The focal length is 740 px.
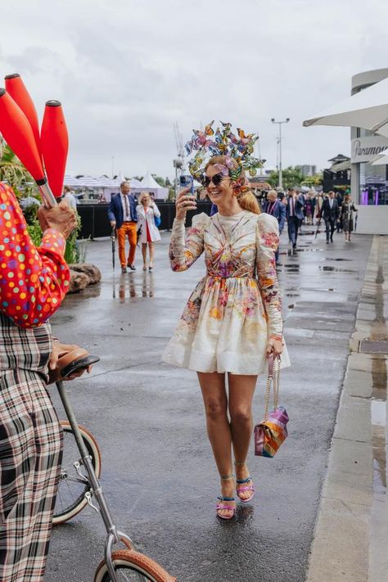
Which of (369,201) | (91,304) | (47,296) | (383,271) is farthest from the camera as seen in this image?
(369,201)

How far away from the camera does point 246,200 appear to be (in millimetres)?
4176

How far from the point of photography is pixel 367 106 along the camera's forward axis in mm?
6684

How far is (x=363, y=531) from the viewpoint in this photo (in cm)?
388

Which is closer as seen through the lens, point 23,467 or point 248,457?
point 23,467

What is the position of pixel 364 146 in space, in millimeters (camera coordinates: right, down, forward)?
(7852, -6666, 34062)

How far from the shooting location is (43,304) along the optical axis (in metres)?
2.20

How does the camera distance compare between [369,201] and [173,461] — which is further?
[369,201]

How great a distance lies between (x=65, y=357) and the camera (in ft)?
8.61

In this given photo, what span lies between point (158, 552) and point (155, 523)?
0.33 m

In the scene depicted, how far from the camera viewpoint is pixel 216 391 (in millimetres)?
4051

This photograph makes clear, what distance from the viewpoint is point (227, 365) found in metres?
3.88

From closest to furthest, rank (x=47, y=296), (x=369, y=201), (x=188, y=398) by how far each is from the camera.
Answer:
(x=47, y=296)
(x=188, y=398)
(x=369, y=201)

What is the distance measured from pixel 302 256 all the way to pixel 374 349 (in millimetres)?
13135

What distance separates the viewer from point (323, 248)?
25141 millimetres

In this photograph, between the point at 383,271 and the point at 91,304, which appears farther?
the point at 383,271

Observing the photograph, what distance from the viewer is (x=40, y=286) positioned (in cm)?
220

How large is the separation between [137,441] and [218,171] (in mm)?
2155

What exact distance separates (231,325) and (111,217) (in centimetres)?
1200

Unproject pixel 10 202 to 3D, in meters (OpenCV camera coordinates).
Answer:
(-0.54, -0.26, 2.16)

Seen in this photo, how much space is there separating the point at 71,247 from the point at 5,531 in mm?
12805

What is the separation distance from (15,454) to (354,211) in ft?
108

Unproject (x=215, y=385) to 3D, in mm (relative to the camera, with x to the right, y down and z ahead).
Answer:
(118, 514, 4039)
